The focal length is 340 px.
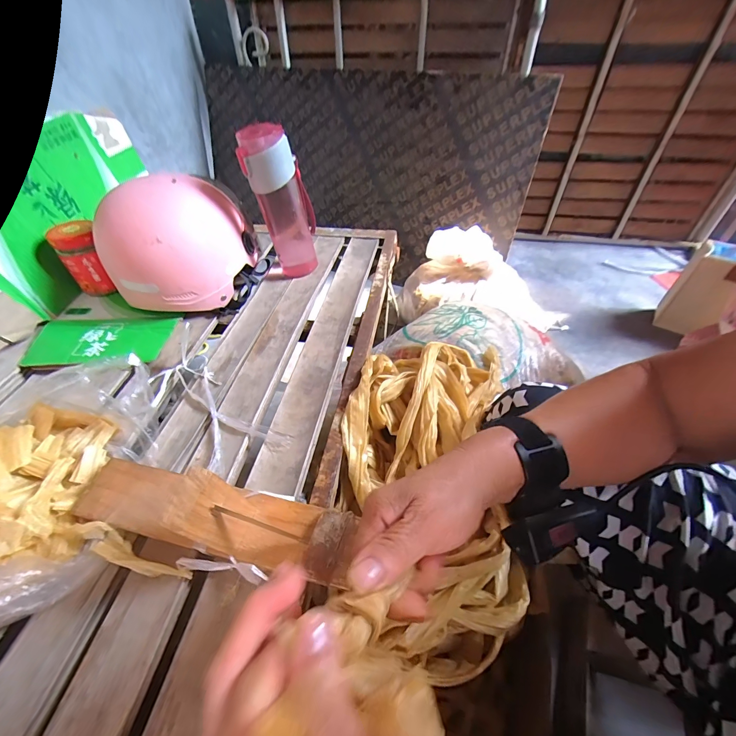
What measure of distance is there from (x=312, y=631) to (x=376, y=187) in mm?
1301

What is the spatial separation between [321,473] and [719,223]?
7.611 ft

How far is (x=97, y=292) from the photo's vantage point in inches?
22.90

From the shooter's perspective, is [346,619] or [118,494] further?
[118,494]

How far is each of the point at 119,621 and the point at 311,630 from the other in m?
0.260

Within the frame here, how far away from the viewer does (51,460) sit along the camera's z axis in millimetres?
364

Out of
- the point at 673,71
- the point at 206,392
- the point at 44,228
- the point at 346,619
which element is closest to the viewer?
the point at 346,619

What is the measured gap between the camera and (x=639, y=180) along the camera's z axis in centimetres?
157.5

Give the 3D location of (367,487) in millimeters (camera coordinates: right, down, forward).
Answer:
(0, 137, 387)

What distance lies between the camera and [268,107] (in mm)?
1257

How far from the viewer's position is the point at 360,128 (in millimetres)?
1124

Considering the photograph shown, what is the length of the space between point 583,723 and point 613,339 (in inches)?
40.29

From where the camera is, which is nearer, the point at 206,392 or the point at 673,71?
the point at 206,392

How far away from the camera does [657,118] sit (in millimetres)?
1453

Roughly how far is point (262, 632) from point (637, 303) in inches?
65.00

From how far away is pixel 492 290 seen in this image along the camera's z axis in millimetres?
1018

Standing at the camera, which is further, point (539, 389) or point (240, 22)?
point (240, 22)

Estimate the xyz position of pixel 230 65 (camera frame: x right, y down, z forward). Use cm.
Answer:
(-49.0, -107.4, 120.2)

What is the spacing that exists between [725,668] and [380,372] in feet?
1.336

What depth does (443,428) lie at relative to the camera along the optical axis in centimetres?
43.2

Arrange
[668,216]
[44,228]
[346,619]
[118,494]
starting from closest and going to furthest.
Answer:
[346,619] → [118,494] → [44,228] → [668,216]

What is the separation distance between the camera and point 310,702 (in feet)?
0.421

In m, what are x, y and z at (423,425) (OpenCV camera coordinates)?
(0.069, 0.072, 0.426)
